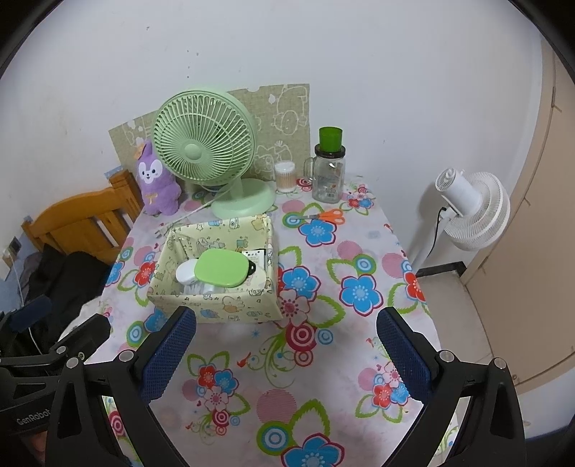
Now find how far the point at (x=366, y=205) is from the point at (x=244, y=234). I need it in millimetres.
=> about 322 millimetres
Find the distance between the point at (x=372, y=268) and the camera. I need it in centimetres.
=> about 40.3 centimetres
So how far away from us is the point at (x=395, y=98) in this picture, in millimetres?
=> about 460 millimetres
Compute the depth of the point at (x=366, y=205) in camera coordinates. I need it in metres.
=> about 0.532 metres
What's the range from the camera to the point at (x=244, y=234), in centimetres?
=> about 39.3 centimetres
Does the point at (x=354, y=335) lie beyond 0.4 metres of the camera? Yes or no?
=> no
